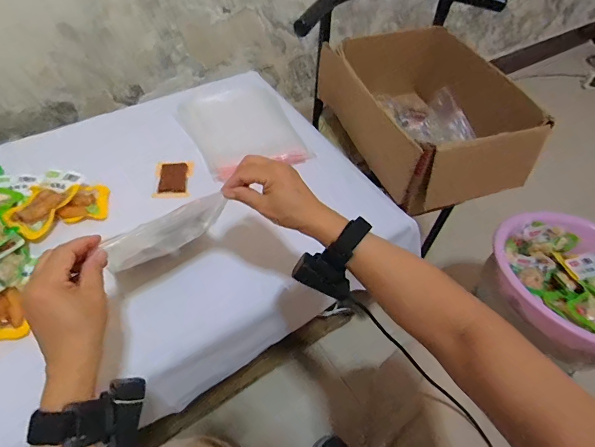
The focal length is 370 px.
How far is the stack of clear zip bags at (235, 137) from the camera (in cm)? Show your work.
Edge pixels: (179, 106), (312, 156)
Actual size ≈ 29.8 cm
Size in the image = √((312 - 179)² + (156 - 106)²) = 142 px
Distance = focal length · actual size / size in the image = 370 · 29.8 / 142 = 77.6 cm
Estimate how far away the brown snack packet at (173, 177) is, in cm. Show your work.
Edge pixels: (155, 173), (192, 173)
Actual size ≈ 6.9 cm
Size in the image = 192 - 155 = 37 px
Distance = focal length · actual size / size in the image = 370 · 6.9 / 37 = 69.0 cm
